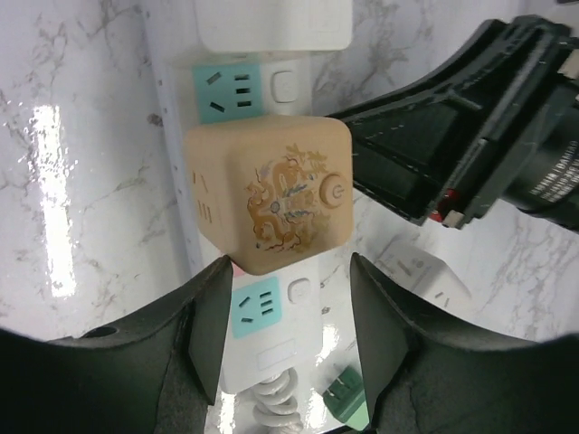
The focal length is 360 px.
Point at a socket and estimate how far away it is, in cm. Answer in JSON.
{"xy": [228, 89], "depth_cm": 16.6}
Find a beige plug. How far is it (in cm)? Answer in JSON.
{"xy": [272, 175], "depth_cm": 12.4}
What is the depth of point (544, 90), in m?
0.150
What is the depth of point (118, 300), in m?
0.213
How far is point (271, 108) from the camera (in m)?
0.182
